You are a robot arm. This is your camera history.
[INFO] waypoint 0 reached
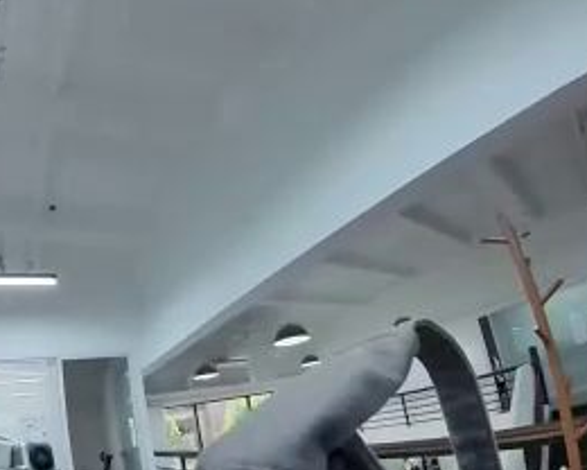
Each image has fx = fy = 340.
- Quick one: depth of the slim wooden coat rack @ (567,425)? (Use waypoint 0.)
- Roughly 0.72m.
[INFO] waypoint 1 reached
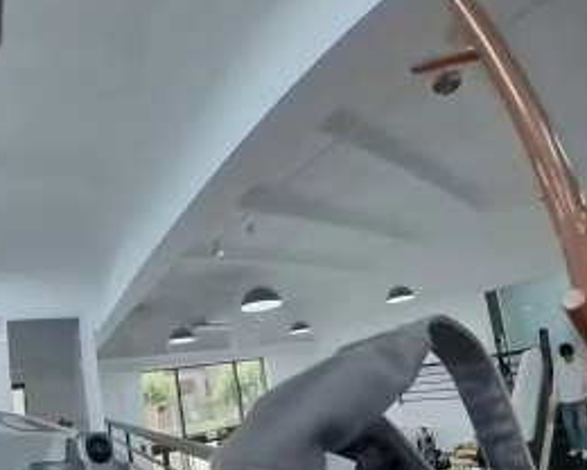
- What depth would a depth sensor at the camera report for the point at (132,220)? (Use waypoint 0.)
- Roughly 3.95m.
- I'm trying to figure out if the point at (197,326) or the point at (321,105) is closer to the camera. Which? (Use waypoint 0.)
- The point at (321,105).
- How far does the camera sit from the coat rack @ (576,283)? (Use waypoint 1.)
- Roughly 0.24m.
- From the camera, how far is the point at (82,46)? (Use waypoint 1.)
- Roughly 2.31m.
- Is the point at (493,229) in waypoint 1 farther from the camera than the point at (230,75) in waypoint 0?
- Yes.
